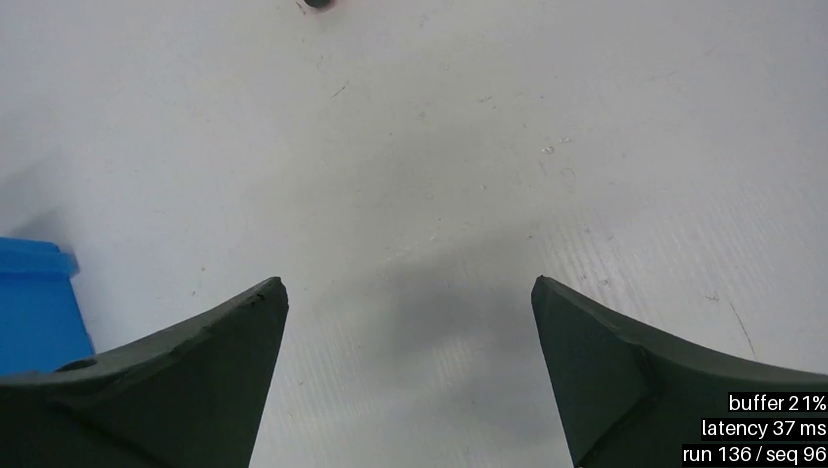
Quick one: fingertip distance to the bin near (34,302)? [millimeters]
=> 263 mm
